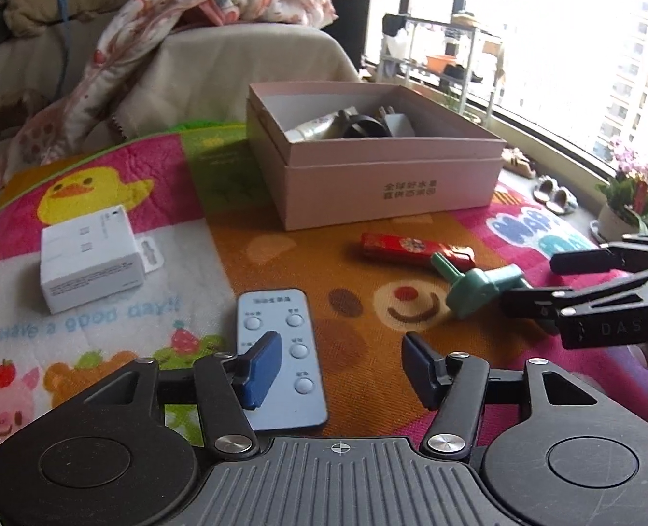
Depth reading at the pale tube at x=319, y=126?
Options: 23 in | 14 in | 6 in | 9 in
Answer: 14 in
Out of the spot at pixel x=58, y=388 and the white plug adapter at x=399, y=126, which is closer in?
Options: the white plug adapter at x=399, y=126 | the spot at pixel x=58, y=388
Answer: the spot at pixel x=58, y=388
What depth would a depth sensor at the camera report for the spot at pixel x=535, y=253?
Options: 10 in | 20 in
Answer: 10 in
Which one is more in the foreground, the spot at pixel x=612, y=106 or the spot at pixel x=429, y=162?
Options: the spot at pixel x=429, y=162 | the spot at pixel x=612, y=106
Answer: the spot at pixel x=429, y=162
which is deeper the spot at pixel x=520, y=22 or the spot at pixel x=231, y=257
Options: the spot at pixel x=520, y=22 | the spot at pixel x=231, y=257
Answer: the spot at pixel x=520, y=22
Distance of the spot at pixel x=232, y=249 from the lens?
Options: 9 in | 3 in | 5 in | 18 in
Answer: 9 in
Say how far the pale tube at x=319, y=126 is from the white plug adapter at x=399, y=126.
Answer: 3 in
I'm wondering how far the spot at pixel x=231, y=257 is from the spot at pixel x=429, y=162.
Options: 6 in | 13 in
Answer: 6 in
